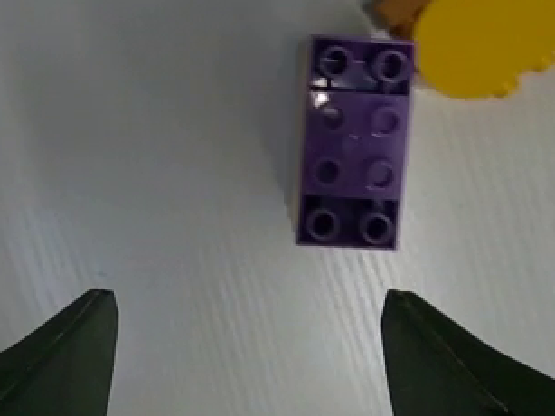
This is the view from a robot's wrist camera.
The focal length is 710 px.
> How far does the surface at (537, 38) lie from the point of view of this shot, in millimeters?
242 mm.
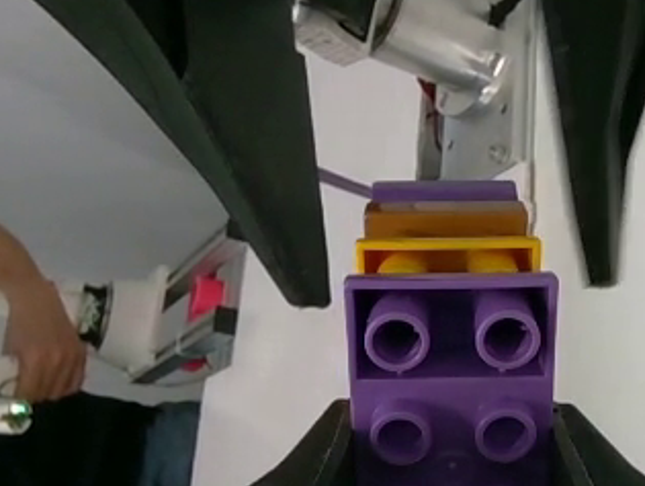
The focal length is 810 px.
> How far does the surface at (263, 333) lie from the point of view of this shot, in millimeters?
818 mm.
